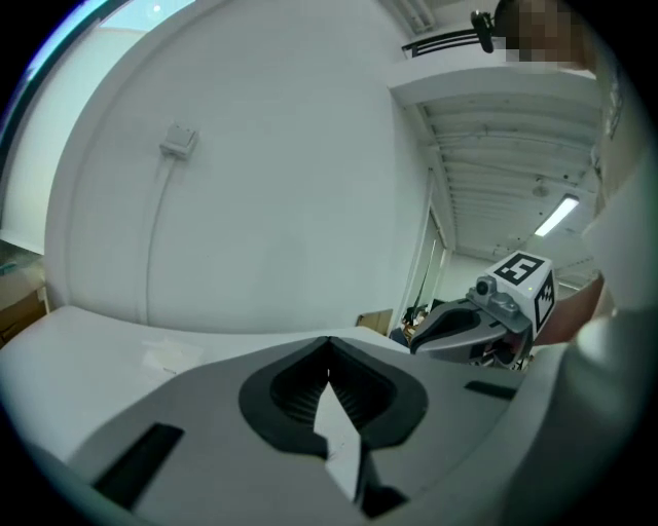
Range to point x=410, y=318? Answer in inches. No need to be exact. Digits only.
98

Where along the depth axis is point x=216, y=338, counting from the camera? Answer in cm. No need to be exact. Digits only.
35

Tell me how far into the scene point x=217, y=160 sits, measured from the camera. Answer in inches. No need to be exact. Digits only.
13

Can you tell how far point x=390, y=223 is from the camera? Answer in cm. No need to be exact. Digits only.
105

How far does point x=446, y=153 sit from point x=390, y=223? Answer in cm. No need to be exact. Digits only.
148

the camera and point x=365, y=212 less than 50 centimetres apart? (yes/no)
no

